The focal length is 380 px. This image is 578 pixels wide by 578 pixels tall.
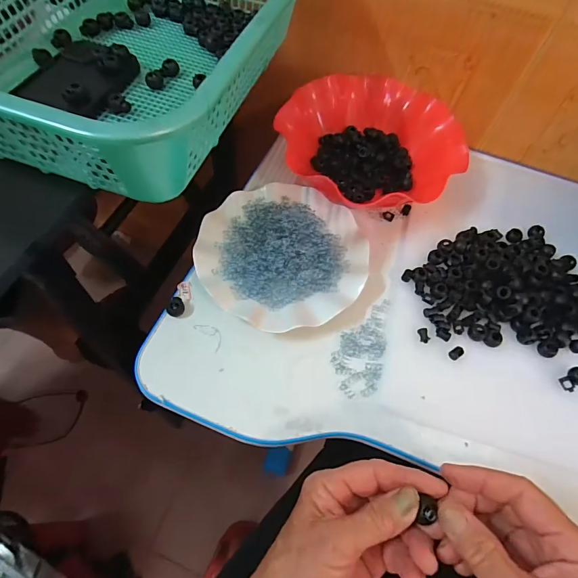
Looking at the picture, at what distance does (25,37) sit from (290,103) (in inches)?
11.44

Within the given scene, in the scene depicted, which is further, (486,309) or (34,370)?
(34,370)

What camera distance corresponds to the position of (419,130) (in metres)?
0.522

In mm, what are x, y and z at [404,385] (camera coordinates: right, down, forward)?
(111, 92, 364)

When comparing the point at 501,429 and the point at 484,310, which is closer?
the point at 501,429

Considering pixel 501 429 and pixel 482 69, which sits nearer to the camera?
pixel 501 429

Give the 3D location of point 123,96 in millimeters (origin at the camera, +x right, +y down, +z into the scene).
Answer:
(-165, -192, 378)

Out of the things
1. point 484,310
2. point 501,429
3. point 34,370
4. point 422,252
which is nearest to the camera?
point 501,429

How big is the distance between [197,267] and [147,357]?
0.330 ft

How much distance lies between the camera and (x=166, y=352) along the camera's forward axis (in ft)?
1.205

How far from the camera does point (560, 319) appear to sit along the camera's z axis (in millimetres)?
399

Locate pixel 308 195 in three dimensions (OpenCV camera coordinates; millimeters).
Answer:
(24, -112, 454)

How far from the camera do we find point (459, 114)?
1.703 feet

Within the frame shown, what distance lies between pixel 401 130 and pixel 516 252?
8.98 inches

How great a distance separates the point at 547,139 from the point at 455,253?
0.237 m

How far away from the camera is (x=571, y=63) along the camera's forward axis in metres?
0.436

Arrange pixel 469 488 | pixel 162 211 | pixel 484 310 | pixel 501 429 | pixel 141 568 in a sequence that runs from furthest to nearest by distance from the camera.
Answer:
pixel 162 211 > pixel 141 568 > pixel 484 310 > pixel 501 429 > pixel 469 488

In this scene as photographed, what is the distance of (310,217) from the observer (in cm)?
44.5

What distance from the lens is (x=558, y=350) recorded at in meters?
0.388

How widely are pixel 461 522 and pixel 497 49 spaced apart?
19.80 inches

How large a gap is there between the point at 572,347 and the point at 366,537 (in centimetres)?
30.0

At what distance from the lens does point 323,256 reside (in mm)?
412

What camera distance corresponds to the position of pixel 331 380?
0.365 metres
